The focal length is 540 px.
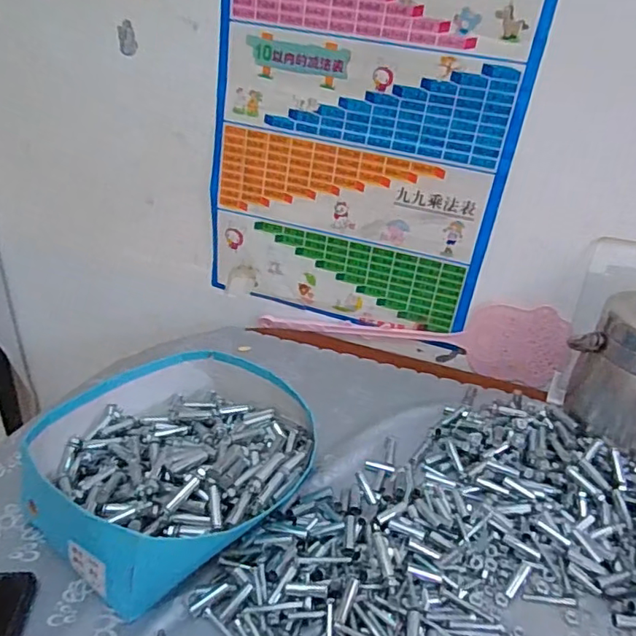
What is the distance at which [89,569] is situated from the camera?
19.39 inches

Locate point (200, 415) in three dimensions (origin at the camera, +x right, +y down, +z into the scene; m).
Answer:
(-0.144, 0.119, 0.659)

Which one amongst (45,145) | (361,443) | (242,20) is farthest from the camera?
(45,145)

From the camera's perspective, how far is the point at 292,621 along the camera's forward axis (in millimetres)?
489

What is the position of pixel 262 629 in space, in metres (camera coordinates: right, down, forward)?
(-0.050, 0.280, 0.486)

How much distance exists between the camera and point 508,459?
0.68m

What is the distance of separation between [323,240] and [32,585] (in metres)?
0.62

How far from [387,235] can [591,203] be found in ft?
0.98

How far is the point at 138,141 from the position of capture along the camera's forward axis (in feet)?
3.21

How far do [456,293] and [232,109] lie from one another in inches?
18.42

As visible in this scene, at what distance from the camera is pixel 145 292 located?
43.88 inches

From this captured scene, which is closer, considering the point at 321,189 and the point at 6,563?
the point at 6,563

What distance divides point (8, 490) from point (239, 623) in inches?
12.42

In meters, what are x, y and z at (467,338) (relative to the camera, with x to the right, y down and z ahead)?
(0.250, 0.034, 0.906)

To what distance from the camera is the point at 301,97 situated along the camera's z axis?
2.708 feet

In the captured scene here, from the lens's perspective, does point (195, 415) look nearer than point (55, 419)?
No

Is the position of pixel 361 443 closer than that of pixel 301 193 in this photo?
Yes

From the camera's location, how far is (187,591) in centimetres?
51.8

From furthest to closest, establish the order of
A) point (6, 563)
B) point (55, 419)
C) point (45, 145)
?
point (45, 145), point (55, 419), point (6, 563)

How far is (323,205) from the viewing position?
2.894 feet

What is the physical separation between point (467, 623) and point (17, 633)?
0.40 meters

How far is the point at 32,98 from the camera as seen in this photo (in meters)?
1.00

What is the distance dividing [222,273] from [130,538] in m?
0.61
